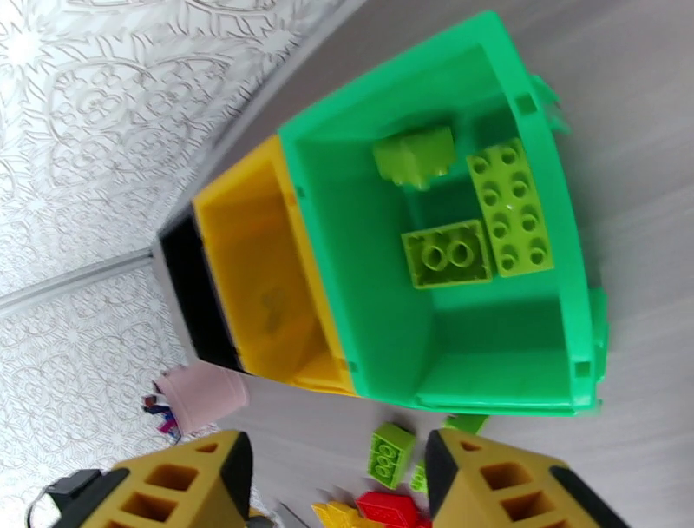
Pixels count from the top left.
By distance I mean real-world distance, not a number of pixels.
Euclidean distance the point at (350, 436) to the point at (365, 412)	52 mm
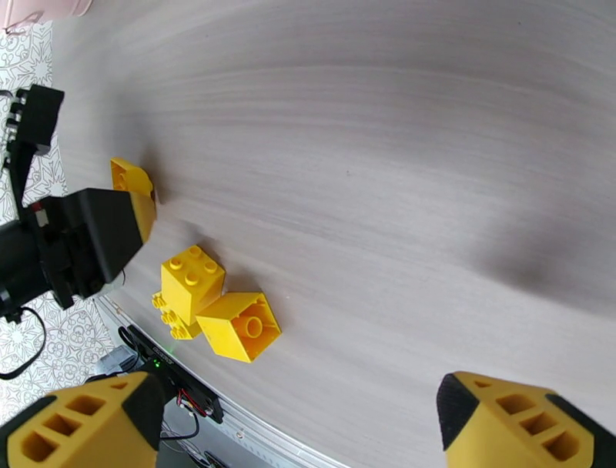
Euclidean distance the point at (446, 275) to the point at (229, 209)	122 mm
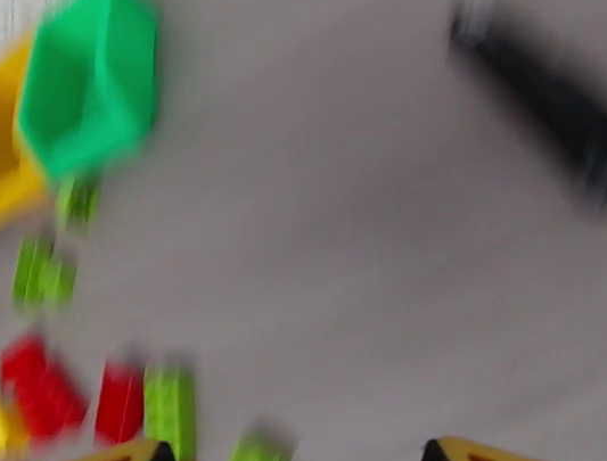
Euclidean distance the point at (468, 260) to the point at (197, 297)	186 mm
